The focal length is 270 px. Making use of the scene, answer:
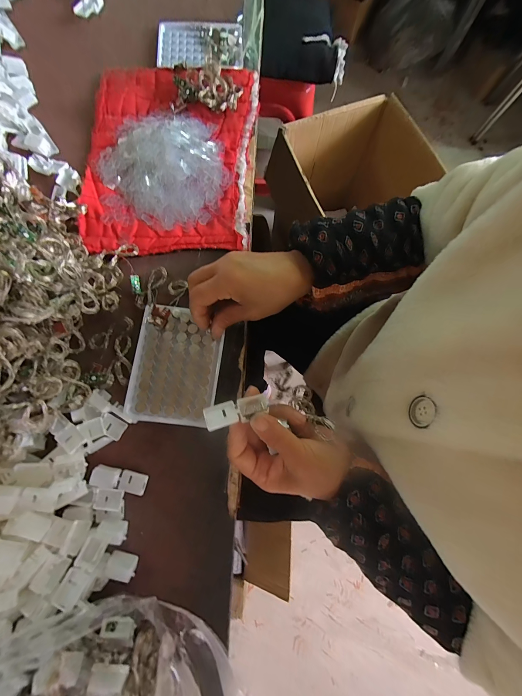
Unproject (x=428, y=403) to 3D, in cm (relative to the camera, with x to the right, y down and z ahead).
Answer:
(12.3, 4.0, 20.0)

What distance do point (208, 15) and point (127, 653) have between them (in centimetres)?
88.0

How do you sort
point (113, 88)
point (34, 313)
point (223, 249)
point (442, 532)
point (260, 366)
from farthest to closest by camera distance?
point (260, 366), point (113, 88), point (223, 249), point (34, 313), point (442, 532)

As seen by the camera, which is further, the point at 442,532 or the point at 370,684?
the point at 370,684

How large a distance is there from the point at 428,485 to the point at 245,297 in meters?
0.214

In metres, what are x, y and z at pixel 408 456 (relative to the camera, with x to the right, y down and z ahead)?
(0.117, 0.086, 0.216)

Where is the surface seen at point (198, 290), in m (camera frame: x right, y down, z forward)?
(-0.061, -0.056, 0.265)

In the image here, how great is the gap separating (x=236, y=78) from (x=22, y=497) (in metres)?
0.589

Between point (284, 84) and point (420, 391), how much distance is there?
942 millimetres

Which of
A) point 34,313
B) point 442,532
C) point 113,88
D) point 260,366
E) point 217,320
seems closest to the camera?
point 442,532

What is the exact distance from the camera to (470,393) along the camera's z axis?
0.173 meters

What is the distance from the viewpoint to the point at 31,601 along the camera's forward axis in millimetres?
234

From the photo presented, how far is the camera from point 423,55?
1.276 metres

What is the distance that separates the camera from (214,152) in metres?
0.375

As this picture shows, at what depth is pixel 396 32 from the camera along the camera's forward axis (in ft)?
4.180

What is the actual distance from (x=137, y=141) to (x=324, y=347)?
397mm

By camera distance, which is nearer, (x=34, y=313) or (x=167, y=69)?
(x=34, y=313)

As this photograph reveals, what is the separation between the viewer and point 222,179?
14.58 inches

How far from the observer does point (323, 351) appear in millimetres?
454

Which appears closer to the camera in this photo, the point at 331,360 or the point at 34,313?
the point at 34,313

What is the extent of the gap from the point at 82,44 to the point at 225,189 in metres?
0.354

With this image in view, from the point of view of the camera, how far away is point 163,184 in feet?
1.169

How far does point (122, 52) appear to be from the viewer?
0.425 m
